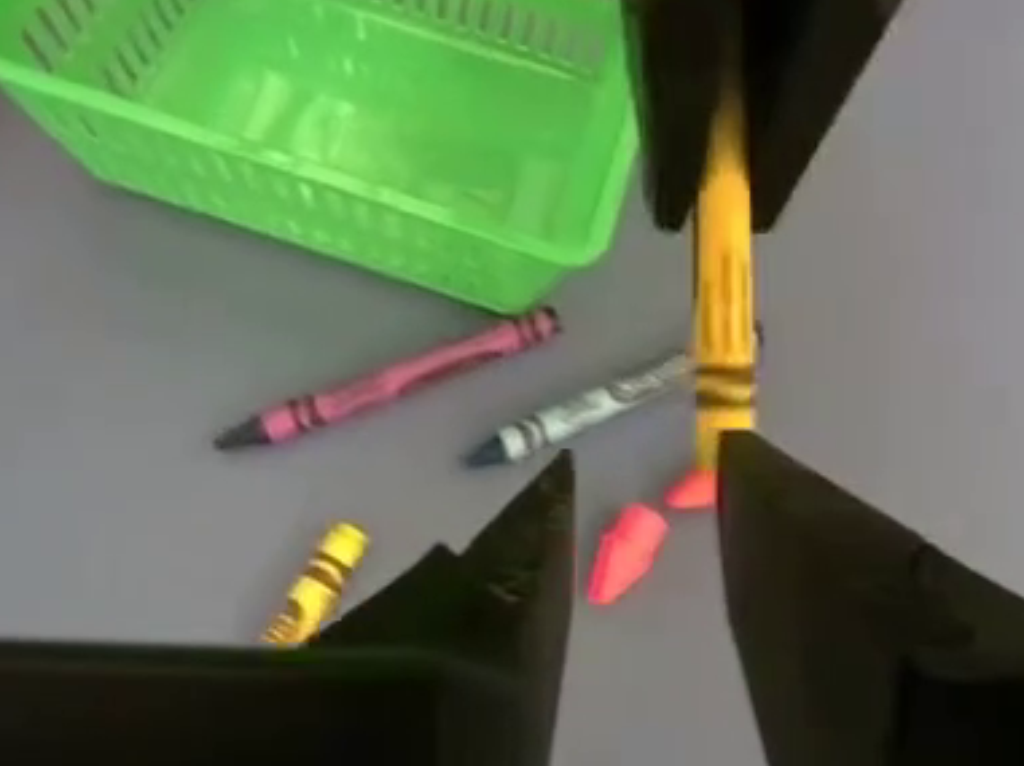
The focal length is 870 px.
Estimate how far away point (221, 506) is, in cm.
20.7
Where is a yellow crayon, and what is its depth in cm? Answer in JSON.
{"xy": [315, 589], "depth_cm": 19.4}
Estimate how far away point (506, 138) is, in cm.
26.3
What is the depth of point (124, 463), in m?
0.207
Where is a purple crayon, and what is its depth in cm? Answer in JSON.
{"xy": [520, 334], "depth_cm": 23.0}
